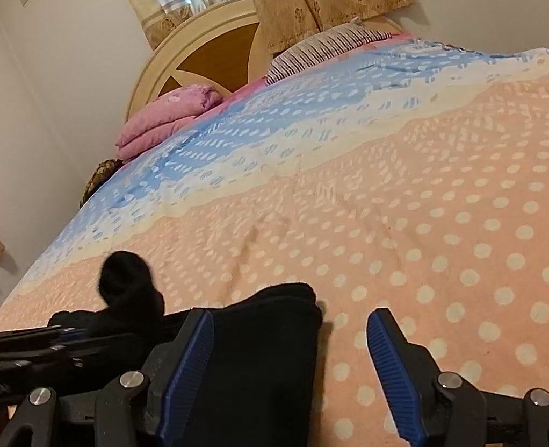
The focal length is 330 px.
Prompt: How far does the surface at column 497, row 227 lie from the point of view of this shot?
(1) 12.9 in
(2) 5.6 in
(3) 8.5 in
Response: 2

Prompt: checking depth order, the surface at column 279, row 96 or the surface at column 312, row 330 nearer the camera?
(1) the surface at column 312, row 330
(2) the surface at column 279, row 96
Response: 1

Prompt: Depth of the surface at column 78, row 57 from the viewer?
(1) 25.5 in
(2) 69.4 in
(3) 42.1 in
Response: 2

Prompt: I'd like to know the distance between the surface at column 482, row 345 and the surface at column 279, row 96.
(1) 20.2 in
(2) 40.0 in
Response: 2

